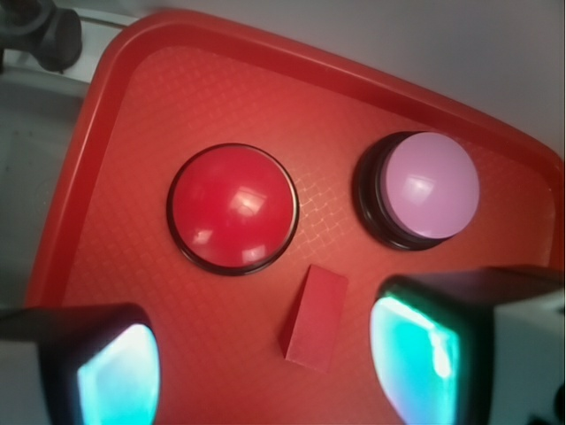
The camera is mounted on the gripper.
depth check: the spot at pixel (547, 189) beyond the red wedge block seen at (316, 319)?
yep
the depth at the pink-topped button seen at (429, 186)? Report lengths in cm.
approximately 18.5 cm
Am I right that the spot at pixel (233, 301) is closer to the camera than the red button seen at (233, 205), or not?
nope
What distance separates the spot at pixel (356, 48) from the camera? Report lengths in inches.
approximately 7.6 in
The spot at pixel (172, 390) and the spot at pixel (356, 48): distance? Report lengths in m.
approximately 0.262 m
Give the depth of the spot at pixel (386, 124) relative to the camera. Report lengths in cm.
approximately 21.7 cm
